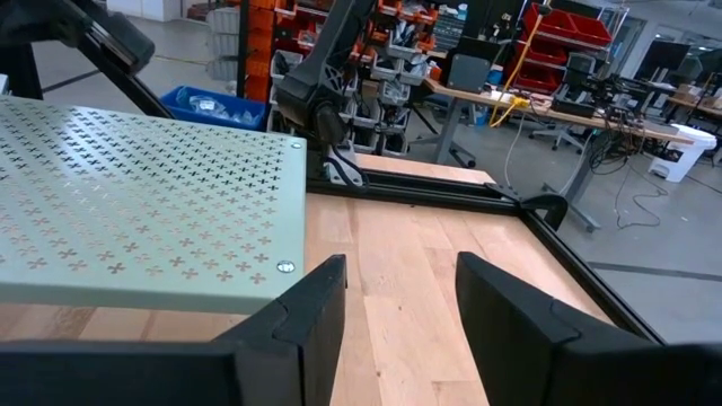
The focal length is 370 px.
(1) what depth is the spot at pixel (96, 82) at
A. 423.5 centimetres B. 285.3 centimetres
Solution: B. 285.3 centimetres
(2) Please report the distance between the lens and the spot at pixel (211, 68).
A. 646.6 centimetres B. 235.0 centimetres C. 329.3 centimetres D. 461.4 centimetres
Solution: B. 235.0 centimetres
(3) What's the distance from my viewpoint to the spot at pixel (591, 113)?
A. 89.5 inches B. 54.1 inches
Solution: A. 89.5 inches
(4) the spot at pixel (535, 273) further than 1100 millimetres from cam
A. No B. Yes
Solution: A. No
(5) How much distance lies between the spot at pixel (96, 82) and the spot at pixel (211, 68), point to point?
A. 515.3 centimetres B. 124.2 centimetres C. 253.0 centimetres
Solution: B. 124.2 centimetres
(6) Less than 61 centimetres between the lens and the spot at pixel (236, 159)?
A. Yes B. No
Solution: A. Yes
